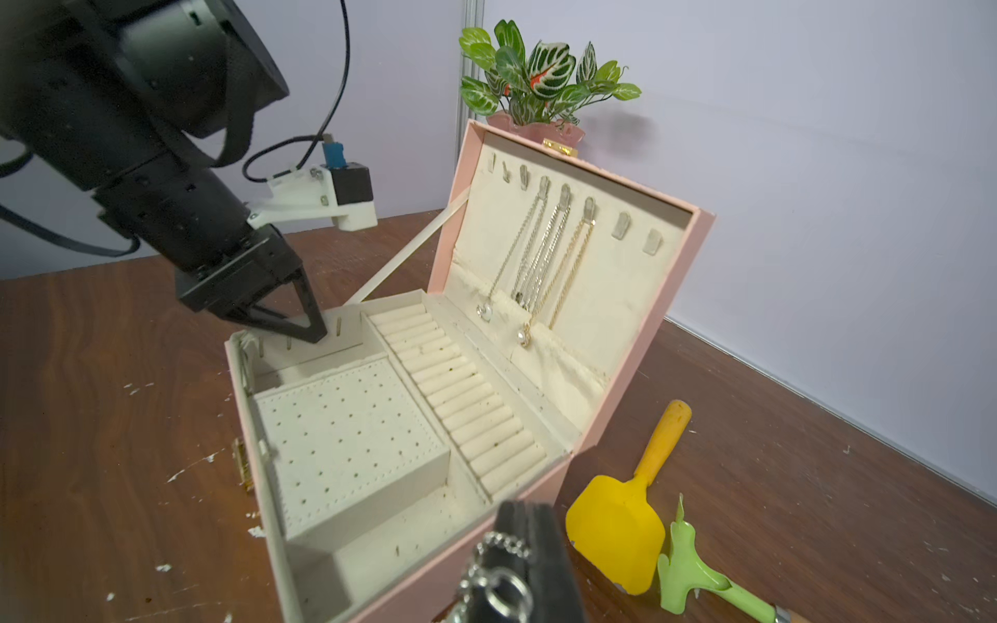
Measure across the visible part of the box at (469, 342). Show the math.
Actual span ≈ 30.3 cm
Edges: (266, 542), (632, 183)
Span in pixels = sqrt((632 - 266)^2 + (542 - 183)^2) = 513 px
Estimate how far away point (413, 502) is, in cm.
26.2
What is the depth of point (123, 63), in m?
0.166
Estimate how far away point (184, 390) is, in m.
0.342
